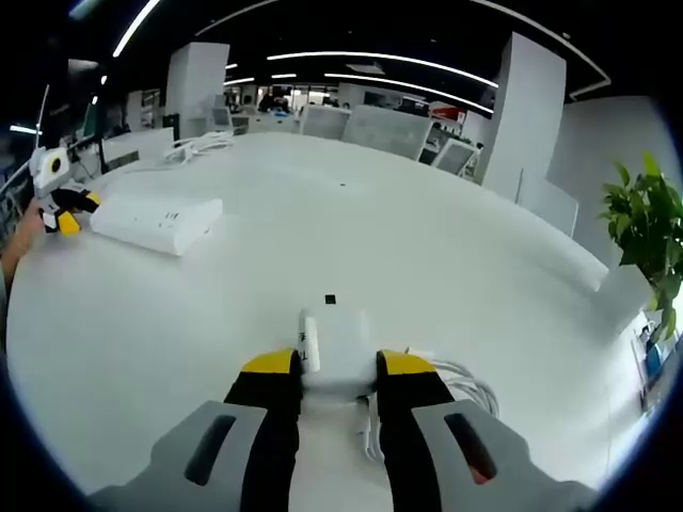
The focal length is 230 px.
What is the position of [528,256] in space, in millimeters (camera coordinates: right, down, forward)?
(376, 4, 335)

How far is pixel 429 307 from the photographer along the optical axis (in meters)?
0.189

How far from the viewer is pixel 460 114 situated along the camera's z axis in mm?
3319

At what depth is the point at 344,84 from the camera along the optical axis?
379.8 centimetres

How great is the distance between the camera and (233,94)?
12.051 feet

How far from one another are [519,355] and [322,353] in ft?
0.624

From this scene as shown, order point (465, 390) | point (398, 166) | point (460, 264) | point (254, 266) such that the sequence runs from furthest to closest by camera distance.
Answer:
point (398, 166)
point (460, 264)
point (254, 266)
point (465, 390)

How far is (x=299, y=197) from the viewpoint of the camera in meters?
0.322

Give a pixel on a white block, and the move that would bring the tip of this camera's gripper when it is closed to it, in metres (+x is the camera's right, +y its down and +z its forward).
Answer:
[157, 223], offset (-0.192, -0.086, 0.040)

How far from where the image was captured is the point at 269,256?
0.205 metres

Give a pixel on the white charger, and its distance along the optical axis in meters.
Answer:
(334, 344), 0.108 meters

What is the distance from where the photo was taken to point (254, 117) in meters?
2.520

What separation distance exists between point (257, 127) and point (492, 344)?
10.569ft

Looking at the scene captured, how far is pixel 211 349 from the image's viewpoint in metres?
0.119

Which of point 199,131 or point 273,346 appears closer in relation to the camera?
point 273,346

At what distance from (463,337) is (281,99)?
5.173 m

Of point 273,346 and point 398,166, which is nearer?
point 273,346

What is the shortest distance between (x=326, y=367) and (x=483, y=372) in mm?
132

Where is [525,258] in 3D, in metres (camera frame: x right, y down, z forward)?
(0.352, 0.007, 0.322)
